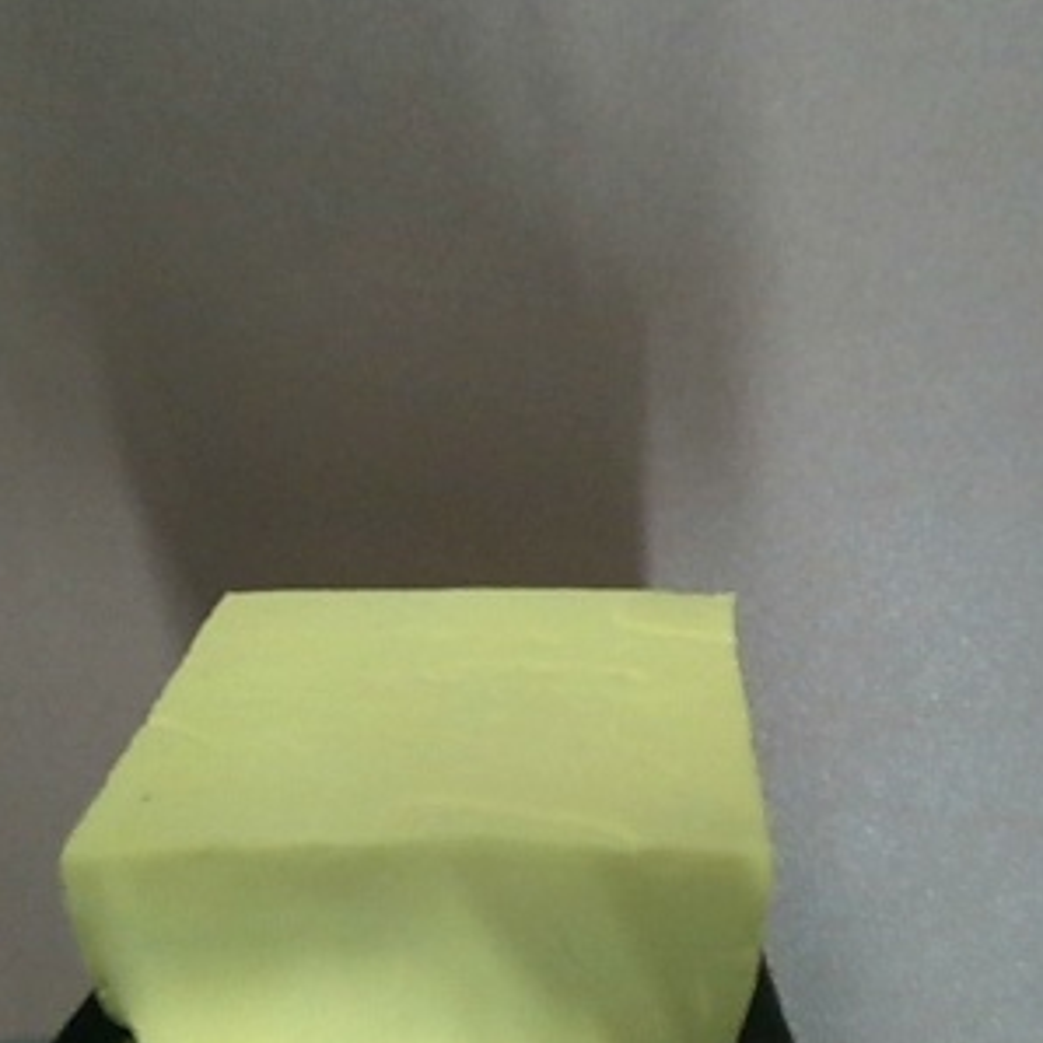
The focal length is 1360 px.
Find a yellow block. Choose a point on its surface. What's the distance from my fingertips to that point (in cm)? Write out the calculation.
Where the fingertips would meet: at (450, 1020), depth: about 16.4 cm
Yellow block: at (421, 869), depth: about 11.7 cm
Ahead = object depth - fingertip depth = 11.7 - 16.4 = -4.7 cm
Right of the fingertips: about 0.1 cm
Down from the fingertips: about -3.1 cm
Distance = sqrt(ahead^2 + right^2 + down^2) = sqrt((-4.7)^2 + 0.1^2 + (-3.1)^2) = 5.6 cm
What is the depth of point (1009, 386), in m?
0.199
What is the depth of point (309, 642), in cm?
15.4
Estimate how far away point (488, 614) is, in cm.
15.9
